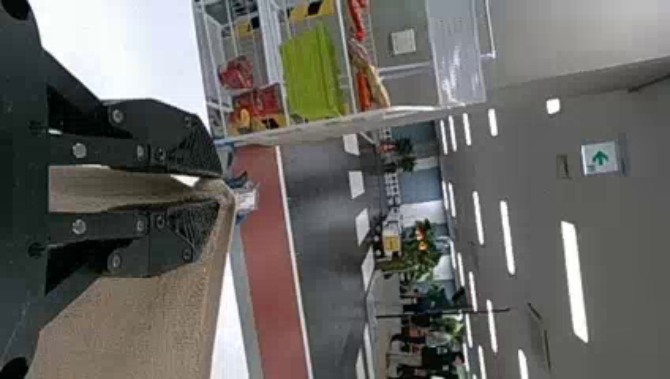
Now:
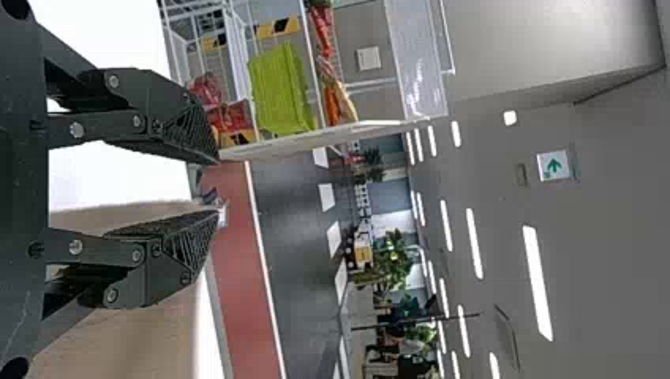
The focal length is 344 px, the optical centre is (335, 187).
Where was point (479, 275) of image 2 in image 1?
[511, 270]
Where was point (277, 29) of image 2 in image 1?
[310, 11]
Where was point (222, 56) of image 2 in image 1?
[254, 39]
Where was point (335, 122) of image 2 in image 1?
[367, 107]
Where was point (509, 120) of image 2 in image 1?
[552, 109]
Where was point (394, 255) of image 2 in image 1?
[422, 245]
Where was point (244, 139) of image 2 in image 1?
[275, 124]
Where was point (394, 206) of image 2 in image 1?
[424, 195]
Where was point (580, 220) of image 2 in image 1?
[627, 217]
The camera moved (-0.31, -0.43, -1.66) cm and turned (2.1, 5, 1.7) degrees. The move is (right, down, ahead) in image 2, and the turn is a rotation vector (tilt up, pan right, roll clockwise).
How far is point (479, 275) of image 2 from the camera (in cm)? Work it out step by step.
Same point in image 1: (511, 270)
Lens distortion: small
Without the rotation = (511, 270) rotated by (-2.1, -5, -1.7) degrees = (478, 275)
Parallax in x = 478 - 479 = -1 px, too small to triangulate
Depth ≈ 614.3 cm
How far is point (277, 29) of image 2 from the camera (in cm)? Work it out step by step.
Same point in image 1: (310, 11)
Lens distortion: small
Without the rotation = (310, 11) rotated by (-2.1, -5, -1.7) degrees = (275, 26)
Parallax in y = 26 - 29 = -3 px, too small to triangulate
Depth ≈ 202.0 cm
